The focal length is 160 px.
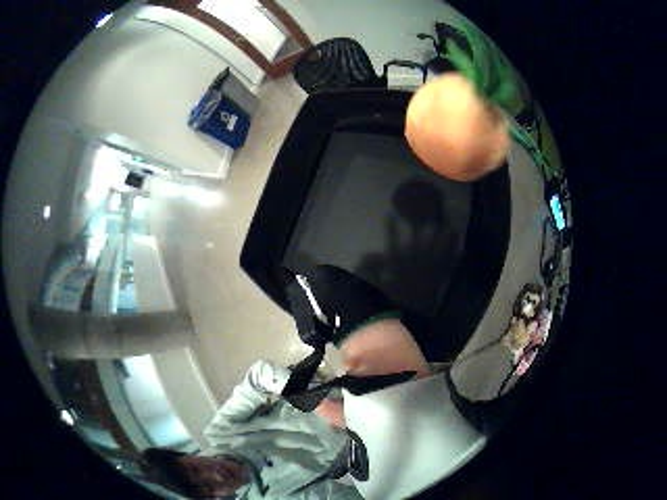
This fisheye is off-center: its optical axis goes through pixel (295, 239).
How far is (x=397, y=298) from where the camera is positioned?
0.798ft

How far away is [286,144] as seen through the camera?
0.936 feet

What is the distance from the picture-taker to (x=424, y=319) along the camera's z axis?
20.6cm
